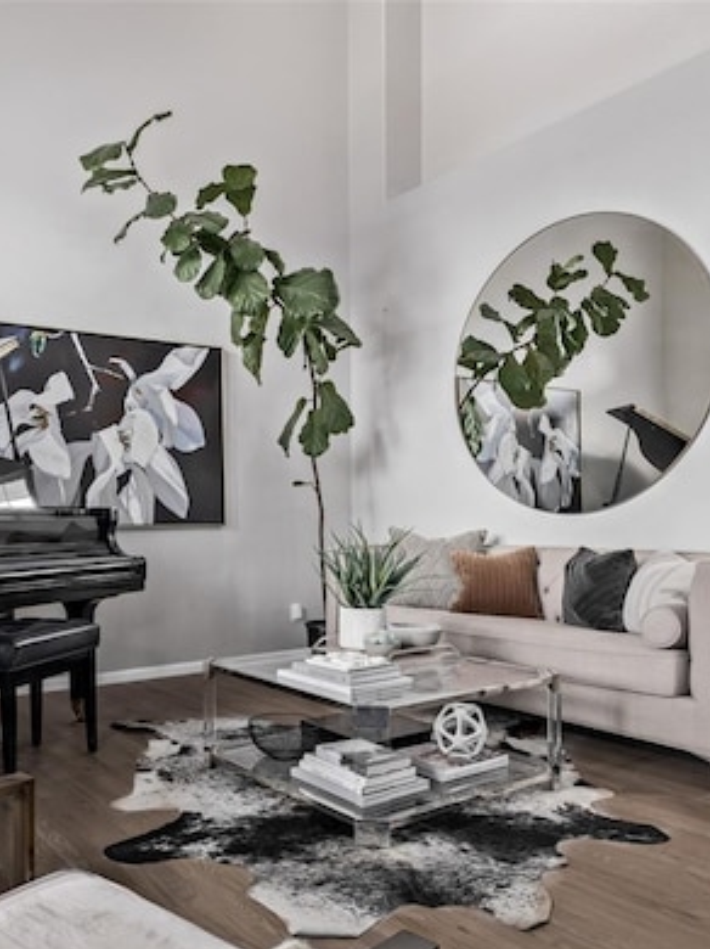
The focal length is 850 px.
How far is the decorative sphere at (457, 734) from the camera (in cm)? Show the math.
Edges: (461, 701), (461, 759)
True span: about 18.5 cm
Span in pixels = 759 - 701 = 58 px
Distance = focal length * true span / span in pixels = 850 * 18.5 / 58 = 271.1 cm
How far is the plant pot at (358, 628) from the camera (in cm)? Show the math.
Edges: (337, 626), (386, 626)
True span: about 16.4 cm
Span in pixels = 386 - 337 = 49 px
Distance = focal length * true span / span in pixels = 850 * 16.4 / 49 = 284.5 cm
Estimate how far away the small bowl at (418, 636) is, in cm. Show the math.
Edges: (391, 636), (441, 637)
True span: about 18.7 cm
Span in pixels = sqrt((441 - 391)^2 + (637 - 636)^2) = 50 px
Distance = focal length * true span / span in pixels = 850 * 18.7 / 50 = 317.9 cm
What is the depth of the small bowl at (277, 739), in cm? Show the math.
Edges: (247, 733), (309, 743)
True span: about 24.5 cm
Span in pixels = sqrt((309 - 247)^2 + (743 - 733)^2) = 63 px
Distance = focal length * true span / span in pixels = 850 * 24.5 / 63 = 330.6 cm
